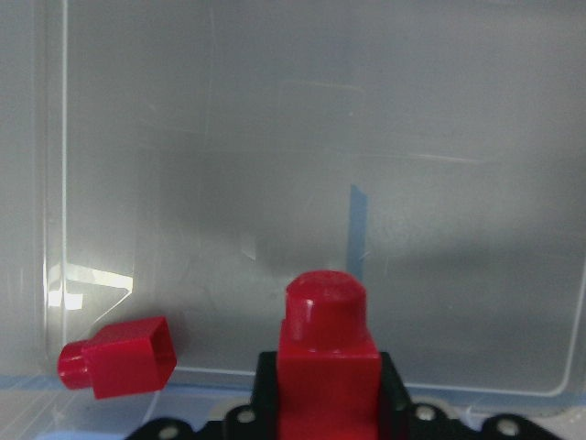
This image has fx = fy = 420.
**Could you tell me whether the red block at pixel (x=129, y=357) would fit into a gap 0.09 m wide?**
Yes

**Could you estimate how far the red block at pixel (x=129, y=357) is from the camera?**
221 mm

